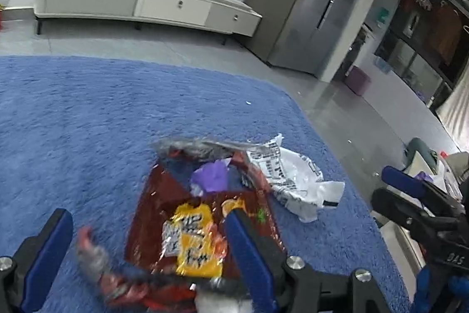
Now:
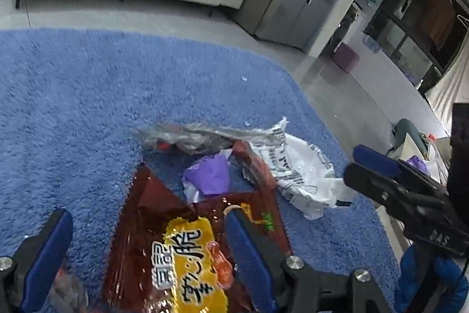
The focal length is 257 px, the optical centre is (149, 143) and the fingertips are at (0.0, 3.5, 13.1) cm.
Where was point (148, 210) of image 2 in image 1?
[161, 199]
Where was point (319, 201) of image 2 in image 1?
[308, 202]
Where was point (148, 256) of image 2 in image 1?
[159, 233]
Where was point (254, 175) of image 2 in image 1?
[251, 181]
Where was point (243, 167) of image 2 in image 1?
[242, 174]
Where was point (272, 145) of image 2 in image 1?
[267, 156]
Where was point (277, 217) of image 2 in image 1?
[270, 216]
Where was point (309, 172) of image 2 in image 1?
[303, 180]
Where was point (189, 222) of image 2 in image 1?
[193, 208]
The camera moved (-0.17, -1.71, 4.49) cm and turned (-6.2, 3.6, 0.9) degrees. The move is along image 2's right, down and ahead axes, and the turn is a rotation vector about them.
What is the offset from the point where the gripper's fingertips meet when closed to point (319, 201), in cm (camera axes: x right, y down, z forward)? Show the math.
Match in image 1: (308, 202)
Lens distortion: too large to triangulate
Depth ≈ 17.3 cm
Right of the camera ≈ 13.9 cm
Down from the camera ≈ 4.8 cm
From the fingertips = (right, down, depth) - fingertips = (13.9, 4.8, 17.3) - (0.0, 3.5, 13.1) = (13.9, 1.3, 4.2) cm
Would the fingertips close on that exact spot? no
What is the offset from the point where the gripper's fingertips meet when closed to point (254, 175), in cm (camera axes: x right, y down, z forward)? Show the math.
Match in image 1: (251, 181)
Lens distortion: small
With the camera's turn undone = (251, 181) rotated by (6.2, -3.6, -0.9) degrees = (232, 151)
Disparity in y = 151 - 175 = -24 px
Pixels from centre = 151 - 143 = 8 px
Depth = (focal length * move down - pixels from centre * move ahead) / disparity = (257 * (-1.71) - 8 * 4.49) / (-24) = (-439.47 - 35.92) / (-24) = -475.39 / (-24) = 19.8 cm
Right of the camera ≈ 8.6 cm
Down from the camera ≈ 2.6 cm
From the fingertips = (right, down, depth) - fingertips = (8.6, 2.6, 19.8) - (0.0, 3.5, 13.1) = (8.6, -0.9, 6.7) cm
Would the fingertips close on that exact spot? no
